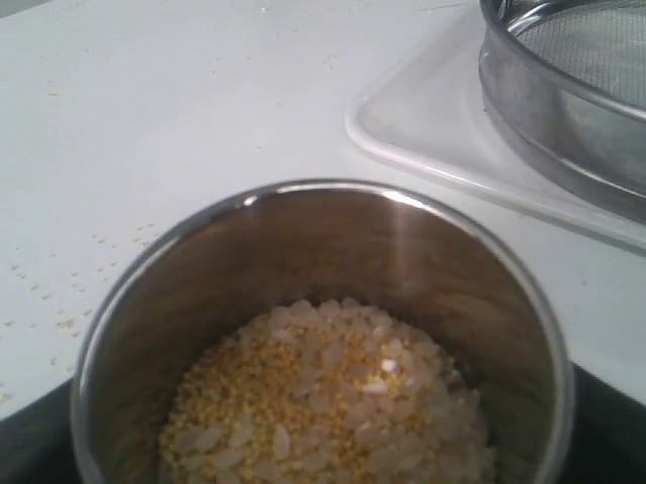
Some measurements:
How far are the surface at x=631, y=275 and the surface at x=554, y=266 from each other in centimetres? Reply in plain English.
Around 2.5 cm.
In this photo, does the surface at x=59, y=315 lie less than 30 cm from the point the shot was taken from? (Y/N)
Y
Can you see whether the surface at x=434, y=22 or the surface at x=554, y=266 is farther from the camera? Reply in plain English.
The surface at x=434, y=22 is the more distant one.
